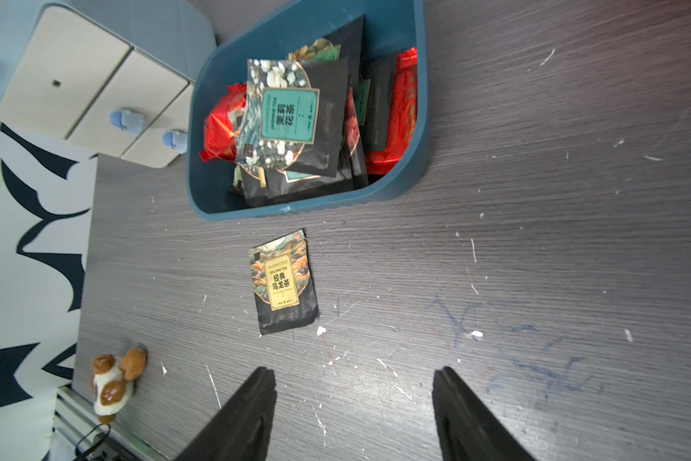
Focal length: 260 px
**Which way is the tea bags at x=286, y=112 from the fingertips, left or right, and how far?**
left: 0.059 m

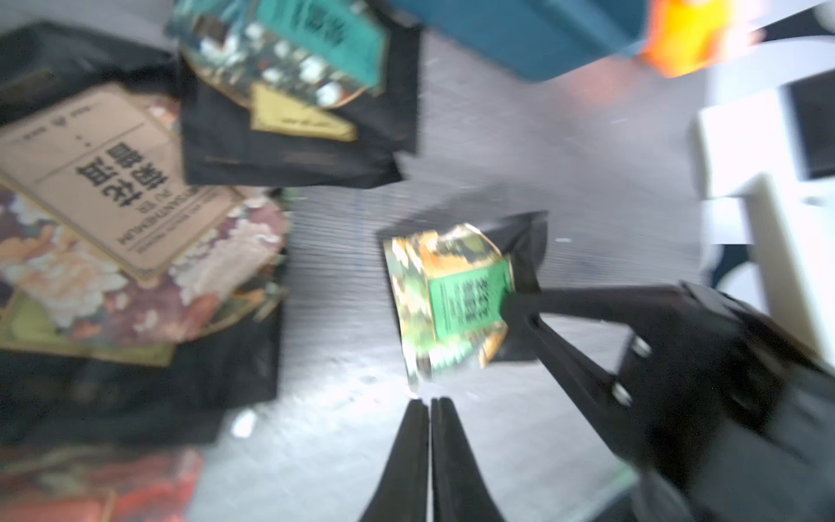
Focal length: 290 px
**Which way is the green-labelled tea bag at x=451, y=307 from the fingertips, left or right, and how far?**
right: 0.015 m

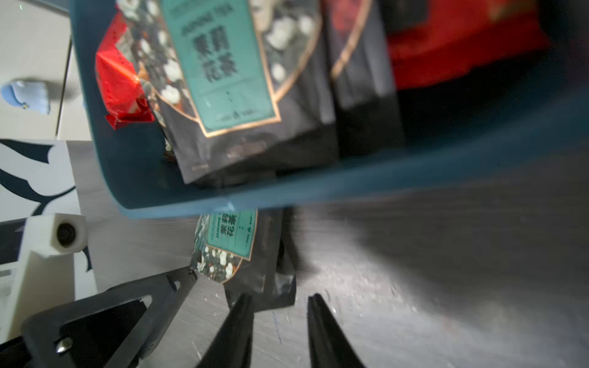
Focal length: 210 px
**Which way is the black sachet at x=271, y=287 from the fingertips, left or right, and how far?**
left: 0.010 m

